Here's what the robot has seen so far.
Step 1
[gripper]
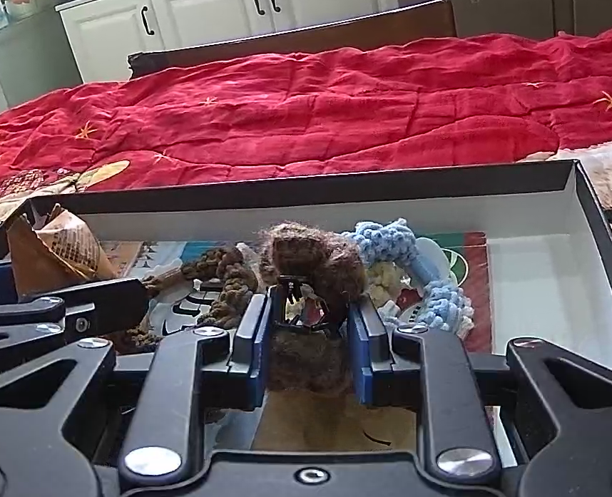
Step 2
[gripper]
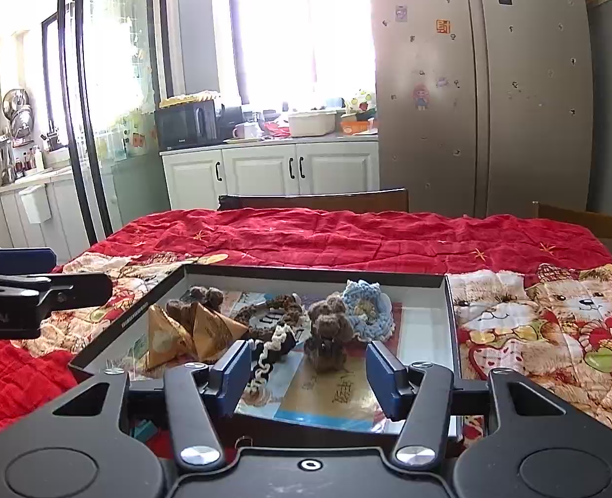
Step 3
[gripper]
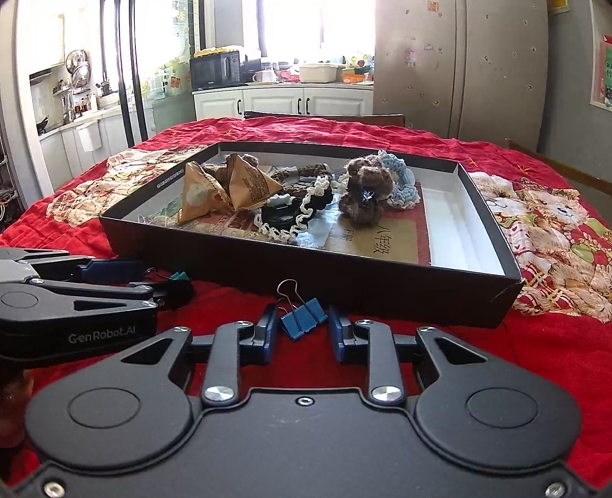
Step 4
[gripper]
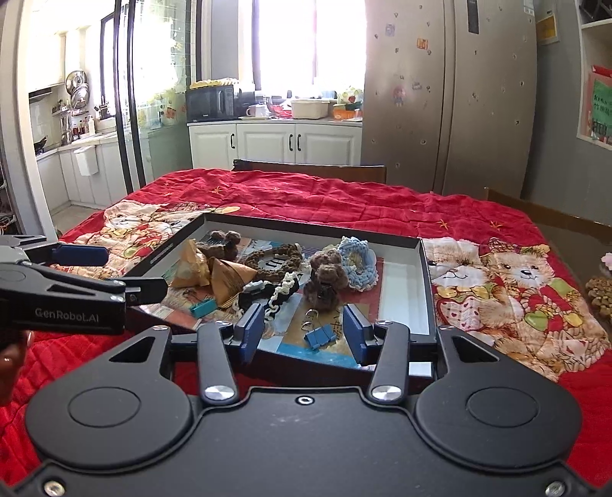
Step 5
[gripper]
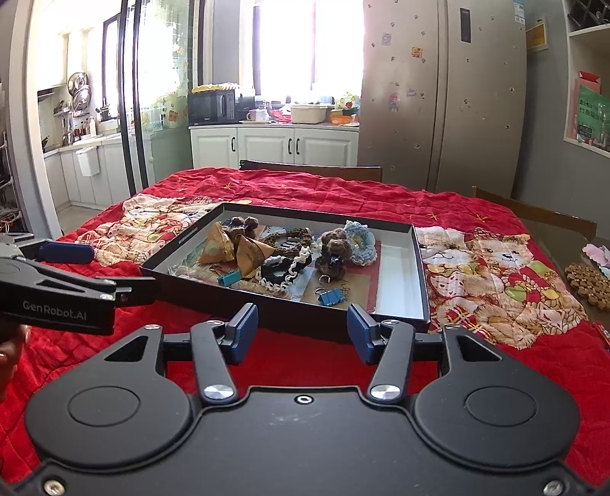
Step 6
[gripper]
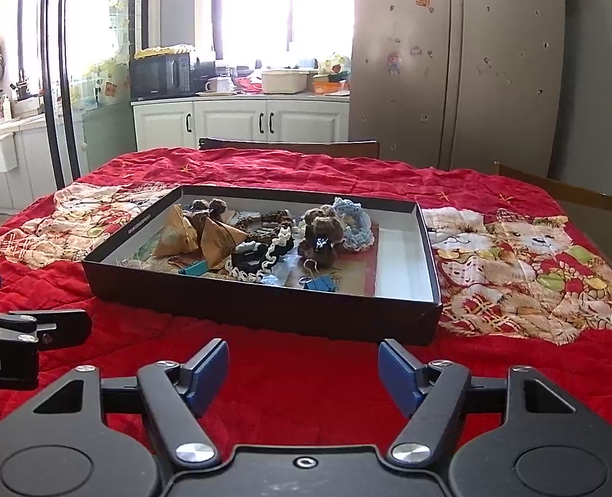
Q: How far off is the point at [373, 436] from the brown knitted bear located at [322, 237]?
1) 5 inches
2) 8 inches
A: 2
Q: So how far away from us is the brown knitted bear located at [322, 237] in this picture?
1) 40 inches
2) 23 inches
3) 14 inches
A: 3
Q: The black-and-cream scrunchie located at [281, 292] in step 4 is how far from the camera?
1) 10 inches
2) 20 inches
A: 1
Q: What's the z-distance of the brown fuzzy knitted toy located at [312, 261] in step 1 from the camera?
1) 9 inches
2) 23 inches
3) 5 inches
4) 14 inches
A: 3
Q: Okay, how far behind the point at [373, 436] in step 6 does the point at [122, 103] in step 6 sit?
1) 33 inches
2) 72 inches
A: 2
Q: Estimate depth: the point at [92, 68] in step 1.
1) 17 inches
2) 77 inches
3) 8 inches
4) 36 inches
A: 2
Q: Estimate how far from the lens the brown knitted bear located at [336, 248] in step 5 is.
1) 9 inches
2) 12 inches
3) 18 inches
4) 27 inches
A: 2
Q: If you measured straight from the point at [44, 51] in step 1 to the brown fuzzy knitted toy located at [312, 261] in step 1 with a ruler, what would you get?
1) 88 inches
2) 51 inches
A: 1
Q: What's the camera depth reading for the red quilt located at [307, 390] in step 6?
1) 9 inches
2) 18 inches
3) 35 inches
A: 1
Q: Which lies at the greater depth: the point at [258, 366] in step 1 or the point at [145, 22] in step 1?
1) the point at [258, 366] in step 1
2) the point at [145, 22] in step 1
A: 2
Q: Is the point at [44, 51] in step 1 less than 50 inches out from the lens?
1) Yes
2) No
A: 2
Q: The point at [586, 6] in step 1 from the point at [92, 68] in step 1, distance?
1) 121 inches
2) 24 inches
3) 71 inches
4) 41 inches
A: 3
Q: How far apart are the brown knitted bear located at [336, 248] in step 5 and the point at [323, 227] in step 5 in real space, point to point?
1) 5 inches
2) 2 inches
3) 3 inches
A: 1
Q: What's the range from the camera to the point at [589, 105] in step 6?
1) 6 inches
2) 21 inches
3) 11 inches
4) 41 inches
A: 4
